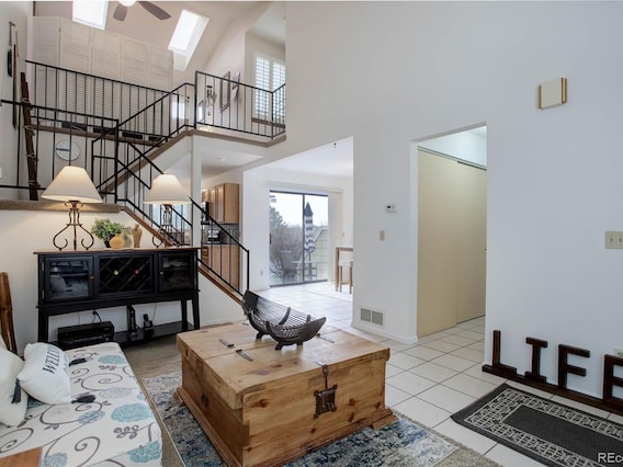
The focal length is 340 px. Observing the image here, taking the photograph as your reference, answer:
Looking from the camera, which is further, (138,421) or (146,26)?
(146,26)

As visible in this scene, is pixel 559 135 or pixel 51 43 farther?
pixel 51 43

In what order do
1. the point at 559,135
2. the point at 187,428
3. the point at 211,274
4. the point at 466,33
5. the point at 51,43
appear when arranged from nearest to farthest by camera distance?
the point at 187,428
the point at 559,135
the point at 466,33
the point at 211,274
the point at 51,43

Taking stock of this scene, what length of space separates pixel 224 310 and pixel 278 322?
7.92 feet

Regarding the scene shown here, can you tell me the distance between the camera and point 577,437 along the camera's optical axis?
2.04 meters

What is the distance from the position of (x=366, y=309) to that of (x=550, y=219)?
2.27 meters

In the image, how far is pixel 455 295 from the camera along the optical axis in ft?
14.9

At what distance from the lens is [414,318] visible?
3866 millimetres

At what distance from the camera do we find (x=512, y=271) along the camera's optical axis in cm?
294

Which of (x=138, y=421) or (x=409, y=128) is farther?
(x=409, y=128)

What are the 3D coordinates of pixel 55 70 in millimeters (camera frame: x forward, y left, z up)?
(6027, 4429, 2819)

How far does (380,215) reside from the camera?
4.11 meters

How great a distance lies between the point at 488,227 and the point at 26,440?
133 inches

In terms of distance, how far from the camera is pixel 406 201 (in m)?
3.79

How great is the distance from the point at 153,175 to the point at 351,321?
163 inches

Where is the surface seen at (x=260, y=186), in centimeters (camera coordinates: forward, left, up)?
(735, 109, 99)

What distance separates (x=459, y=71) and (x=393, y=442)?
3239 millimetres

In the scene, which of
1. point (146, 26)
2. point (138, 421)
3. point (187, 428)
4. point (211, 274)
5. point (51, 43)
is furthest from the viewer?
point (146, 26)

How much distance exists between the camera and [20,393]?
62.1 inches

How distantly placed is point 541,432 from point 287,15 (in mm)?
6297

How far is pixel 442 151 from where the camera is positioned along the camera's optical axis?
423 cm

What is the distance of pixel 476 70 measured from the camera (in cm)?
318

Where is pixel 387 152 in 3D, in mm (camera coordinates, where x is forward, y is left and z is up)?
(4011, -897, 946)
